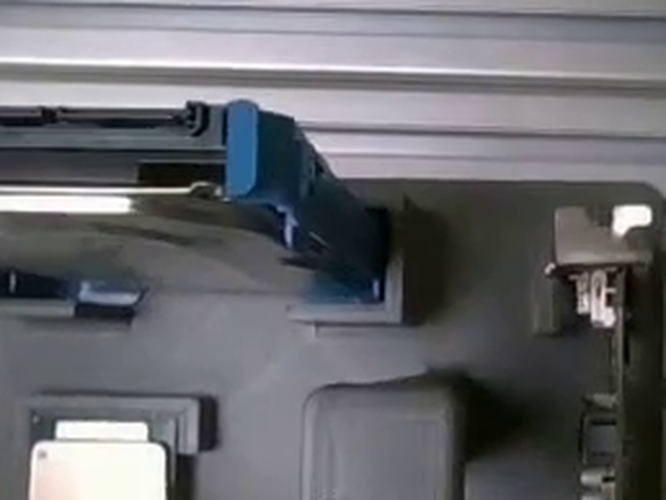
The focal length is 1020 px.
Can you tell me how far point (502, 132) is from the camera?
1.090ft

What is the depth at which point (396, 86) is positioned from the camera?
1.118ft

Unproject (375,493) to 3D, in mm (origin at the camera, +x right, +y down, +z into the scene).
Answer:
(8, 44, 181)

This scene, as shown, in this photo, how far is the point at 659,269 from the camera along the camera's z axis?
307 mm

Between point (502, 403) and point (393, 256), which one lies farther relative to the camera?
point (502, 403)

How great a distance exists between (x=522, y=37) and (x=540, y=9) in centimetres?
1.1

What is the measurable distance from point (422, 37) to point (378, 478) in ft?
0.640

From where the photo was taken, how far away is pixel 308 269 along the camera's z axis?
0.840 ft

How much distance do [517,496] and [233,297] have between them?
0.111m

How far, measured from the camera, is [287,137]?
0.180m

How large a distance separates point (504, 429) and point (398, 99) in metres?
0.114

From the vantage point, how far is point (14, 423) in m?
0.343

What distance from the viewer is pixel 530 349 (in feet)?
1.039

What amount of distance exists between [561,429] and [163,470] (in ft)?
0.404

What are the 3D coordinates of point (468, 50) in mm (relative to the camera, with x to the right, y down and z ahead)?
(45, -66, 337)

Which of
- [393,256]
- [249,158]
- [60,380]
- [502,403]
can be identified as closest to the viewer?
[249,158]

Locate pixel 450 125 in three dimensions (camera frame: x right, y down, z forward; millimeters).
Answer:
(39, -41, 336)

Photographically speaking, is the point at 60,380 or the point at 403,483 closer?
the point at 403,483

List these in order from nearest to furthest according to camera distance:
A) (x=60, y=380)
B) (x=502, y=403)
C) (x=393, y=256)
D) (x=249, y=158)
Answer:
1. (x=249, y=158)
2. (x=393, y=256)
3. (x=502, y=403)
4. (x=60, y=380)

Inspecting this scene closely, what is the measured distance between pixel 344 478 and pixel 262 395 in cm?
15.1

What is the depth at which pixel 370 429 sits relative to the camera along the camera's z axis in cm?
18.2

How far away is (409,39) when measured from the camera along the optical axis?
1.120ft
